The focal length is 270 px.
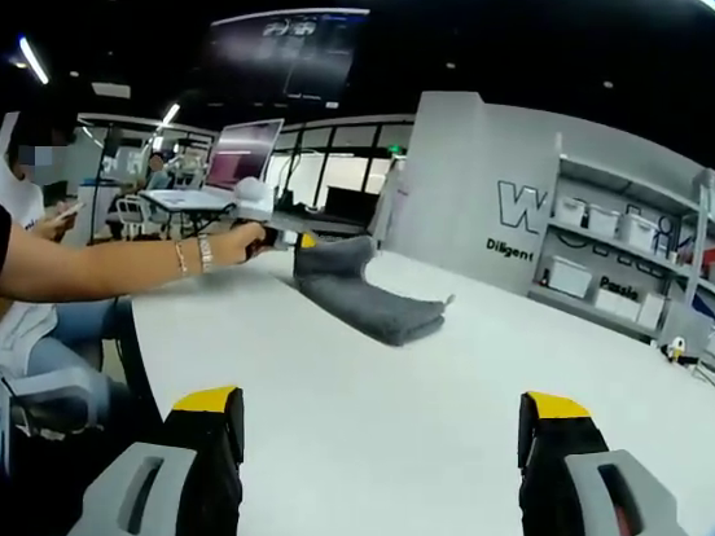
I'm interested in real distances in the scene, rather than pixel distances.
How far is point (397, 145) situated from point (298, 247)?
3.914 m

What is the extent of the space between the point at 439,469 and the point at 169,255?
421 millimetres

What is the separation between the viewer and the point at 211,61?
0.610m

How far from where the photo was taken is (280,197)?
295.5 cm

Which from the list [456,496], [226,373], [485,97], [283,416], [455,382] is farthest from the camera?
[485,97]

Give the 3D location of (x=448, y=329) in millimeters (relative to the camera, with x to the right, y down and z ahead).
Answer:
(173, 117, 492)

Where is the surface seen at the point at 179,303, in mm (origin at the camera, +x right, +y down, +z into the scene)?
(-266, 52, 343)

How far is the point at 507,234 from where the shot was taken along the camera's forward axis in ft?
8.195

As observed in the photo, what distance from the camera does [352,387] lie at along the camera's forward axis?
10.67 inches

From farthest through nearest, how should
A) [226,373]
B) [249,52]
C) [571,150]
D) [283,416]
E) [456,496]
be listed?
[571,150]
[249,52]
[226,373]
[283,416]
[456,496]

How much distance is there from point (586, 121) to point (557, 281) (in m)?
1.847

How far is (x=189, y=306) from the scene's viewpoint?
347mm

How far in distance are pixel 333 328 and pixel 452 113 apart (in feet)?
10.331

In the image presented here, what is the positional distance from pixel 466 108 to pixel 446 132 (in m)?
0.410

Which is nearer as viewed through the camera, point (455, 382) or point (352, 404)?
point (352, 404)

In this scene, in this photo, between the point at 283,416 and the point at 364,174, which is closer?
the point at 283,416

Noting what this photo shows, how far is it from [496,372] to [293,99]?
774 millimetres

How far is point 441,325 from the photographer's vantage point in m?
0.497

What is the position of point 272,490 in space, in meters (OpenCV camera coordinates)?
(-0.059, 0.144, 0.129)

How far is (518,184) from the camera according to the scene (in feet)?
7.831

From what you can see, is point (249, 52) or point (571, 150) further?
point (571, 150)

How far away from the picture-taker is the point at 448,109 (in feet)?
8.818

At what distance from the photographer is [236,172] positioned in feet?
2.361
